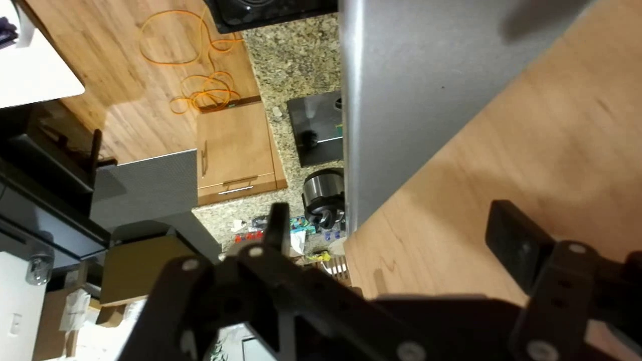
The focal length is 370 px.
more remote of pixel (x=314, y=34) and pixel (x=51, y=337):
Pixel (x=51, y=337)
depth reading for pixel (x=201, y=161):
2.63 m
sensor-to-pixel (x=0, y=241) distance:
2.33 m
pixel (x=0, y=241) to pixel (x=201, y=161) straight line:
1.32 m
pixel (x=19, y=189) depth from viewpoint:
2.07 m
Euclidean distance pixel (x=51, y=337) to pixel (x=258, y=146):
4.11 m
